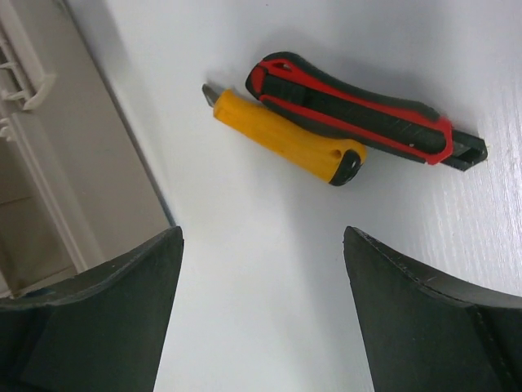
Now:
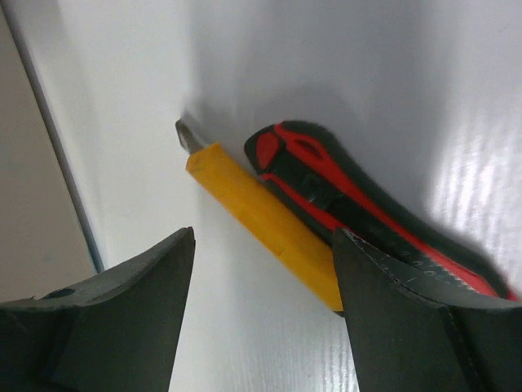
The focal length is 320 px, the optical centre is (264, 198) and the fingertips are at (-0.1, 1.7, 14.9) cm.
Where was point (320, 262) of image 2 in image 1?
[307, 144]
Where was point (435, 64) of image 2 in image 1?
out of view
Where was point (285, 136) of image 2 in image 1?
[266, 65]
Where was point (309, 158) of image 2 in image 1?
[283, 73]
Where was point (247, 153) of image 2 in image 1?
[247, 87]
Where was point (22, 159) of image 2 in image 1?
[111, 144]
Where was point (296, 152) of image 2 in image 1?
[275, 72]
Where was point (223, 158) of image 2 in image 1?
[233, 96]
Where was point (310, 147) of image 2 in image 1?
[282, 65]
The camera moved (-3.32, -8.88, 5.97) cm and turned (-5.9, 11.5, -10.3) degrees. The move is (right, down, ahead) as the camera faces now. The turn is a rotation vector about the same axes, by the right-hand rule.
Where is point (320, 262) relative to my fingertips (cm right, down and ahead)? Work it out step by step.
Same point in image 1: (307, 144)
Lens distortion: small
With the camera's turn undone = (307, 144) rotated by (5.9, -11.5, 10.3) degrees = (255, 113)
Parallax in y = 113 - 262 = -149 px
Pixels from centre = 113 - 198 = -85 px
Depth = (focal length × move down - pixels from centre × move ahead) / parallax = (320 × (-8.88) - (-85) × 5.97) / (-149) = (-2841.6 - (-507.45)) / (-149) = -2334.15 / (-149) = 15.7 cm
Right of the camera = (x - centre x) × depth / focal length = (320 - 264) × 15.7 / 320 = 2.7 cm
Down from the camera = (y - centre y) × depth / focal length = (262 - 198) × 15.7 / 320 = 3.1 cm
From the fingertips = (right, down, depth) - fingertips = (2.7, 3.1, 15.7) - (-0.1, 1.7, 14.9) = (2.8, 1.4, 0.8) cm
Between the fingers? maybe
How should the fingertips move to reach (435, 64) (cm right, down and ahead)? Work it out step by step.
Same point in image 1: out of view, so can't triangulate
Estimated depth ≈ 13.1 cm
Right of the camera = (x - centre x) × depth / focal length = (435 - 264) × 13.1 / 320 = 7.0 cm
Down from the camera = (y - centre y) × depth / focal length = (64 - 198) × 13.1 / 320 = -5.5 cm
From the fingertips = (right, down, depth) - fingertips = (7.0, -5.5, 13.1) - (-0.1, 1.7, 14.9) = (7.1, -7.2, -1.8) cm
Between the fingers? no
